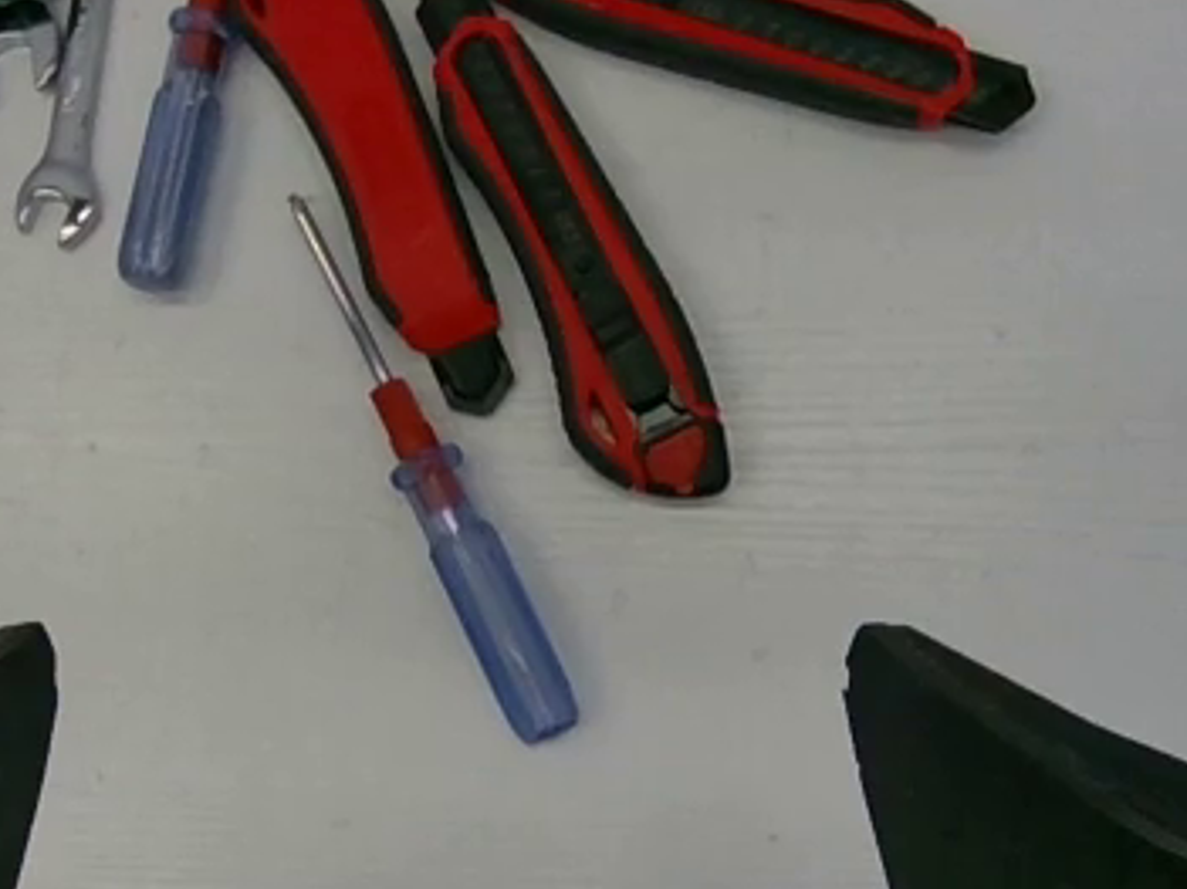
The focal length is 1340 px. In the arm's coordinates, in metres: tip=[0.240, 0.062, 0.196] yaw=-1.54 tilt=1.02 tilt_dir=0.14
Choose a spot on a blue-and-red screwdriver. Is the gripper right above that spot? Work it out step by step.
Blue-and-red screwdriver: at (529, 681)
Where the gripper would land: (591, 668)
Offset right in the image ~ -0.014 m
Offset up in the image ~ -0.004 m
Image right, in the arm's axes = (cos(yaw), sin(yaw)) = (cos(-1.54), sin(-1.54)) = (0.031, -1.000)
Image up, in the arm's axes = (-sin(yaw), cos(yaw)) = (1.000, 0.031)
Move = offset right * image right + offset up * image up = -0.014 * (0.031, -1.000) + (-0.004) * (1.000, 0.031) = (-0.004, 0.014) m
Goal = tip + move = (0.240, 0.062) + (-0.004, 0.014) = (0.236, 0.076) m
Length of the move = sqrt((-0.004)**2 + 0.014**2) = 0.015 m
Lined up (within 0.02 m)? 0.015 < 0.02, so yes
